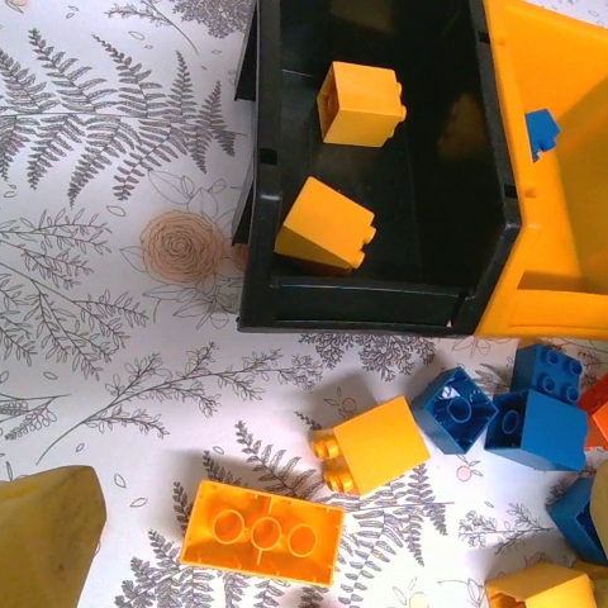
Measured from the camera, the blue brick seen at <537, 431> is 249 millimeters away.
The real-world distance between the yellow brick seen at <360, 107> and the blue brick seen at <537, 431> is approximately 195 millimeters.
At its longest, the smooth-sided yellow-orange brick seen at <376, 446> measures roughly 49 millimeters.
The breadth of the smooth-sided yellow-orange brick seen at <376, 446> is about 31 millimeters.
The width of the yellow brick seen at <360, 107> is 53 millimeters.
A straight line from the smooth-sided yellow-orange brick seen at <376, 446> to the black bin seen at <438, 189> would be 145 millimeters long.
